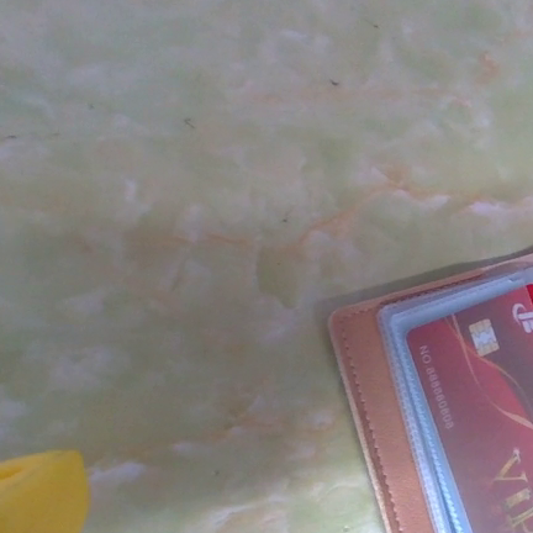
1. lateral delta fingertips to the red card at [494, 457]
right 2.2 inches
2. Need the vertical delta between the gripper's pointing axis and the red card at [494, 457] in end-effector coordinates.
down 2.0 inches
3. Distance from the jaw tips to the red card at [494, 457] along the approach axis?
about 1.8 inches
